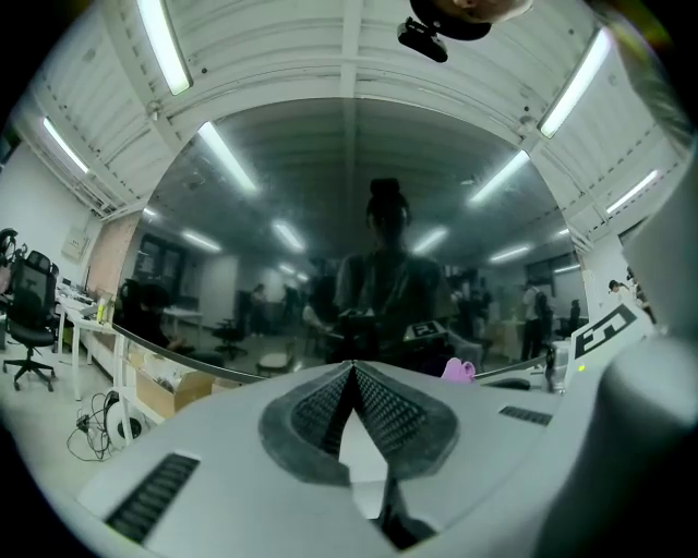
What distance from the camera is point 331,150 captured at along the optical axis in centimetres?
146.2

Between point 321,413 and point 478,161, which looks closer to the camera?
point 321,413

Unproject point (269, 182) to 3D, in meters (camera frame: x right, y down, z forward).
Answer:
(-0.857, -1.082, 1.509)

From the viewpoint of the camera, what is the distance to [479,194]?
1488 millimetres

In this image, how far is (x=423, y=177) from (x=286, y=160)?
1521mm

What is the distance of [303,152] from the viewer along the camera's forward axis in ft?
4.809

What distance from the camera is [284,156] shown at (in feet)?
4.923

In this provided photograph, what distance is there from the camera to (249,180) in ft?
4.782

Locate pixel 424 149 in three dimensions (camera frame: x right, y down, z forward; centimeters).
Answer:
(68.2, -121.6, 118.2)

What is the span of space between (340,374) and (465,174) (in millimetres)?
2077

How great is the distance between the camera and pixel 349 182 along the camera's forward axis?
156.7cm

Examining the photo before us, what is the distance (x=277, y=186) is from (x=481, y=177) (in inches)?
85.75

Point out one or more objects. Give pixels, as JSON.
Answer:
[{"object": "screen", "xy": [360, 252]}]

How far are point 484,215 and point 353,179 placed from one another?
1535 millimetres

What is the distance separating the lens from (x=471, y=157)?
1130mm

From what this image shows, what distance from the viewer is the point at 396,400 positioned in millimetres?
67

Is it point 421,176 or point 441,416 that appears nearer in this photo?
point 441,416

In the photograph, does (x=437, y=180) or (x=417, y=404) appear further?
(x=437, y=180)
